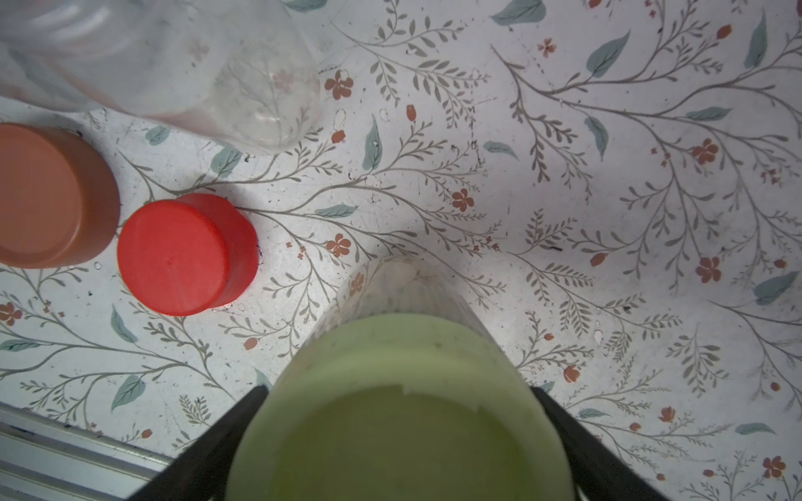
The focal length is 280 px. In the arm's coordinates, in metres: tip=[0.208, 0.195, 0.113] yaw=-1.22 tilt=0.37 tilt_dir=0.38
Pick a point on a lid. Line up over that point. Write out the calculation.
Lid: pixel (171, 247)
Where the gripper would land: (401, 307)
Error right in the image ~ -0.132 m
Error up in the image ~ 0.042 m
Image right, in the arm's axes = (cos(yaw), sin(yaw)) = (cos(-1.22), sin(-1.22)) = (0.344, -0.939)
Image up, in the arm's axes = (-sin(yaw), cos(yaw)) = (0.939, 0.344)
Move = error right * image right + error up * image up = -0.132 * (0.344, -0.939) + 0.042 * (0.939, 0.344) = (-0.006, 0.138) m
New position = tip + move = (0.208, 0.195) + (-0.006, 0.138) = (0.202, 0.333) m
Distance to move = sqrt((-0.006)**2 + 0.138**2) = 0.138 m
Already lined up (within 0.02 m)? 0.138 >= 0.02, so no
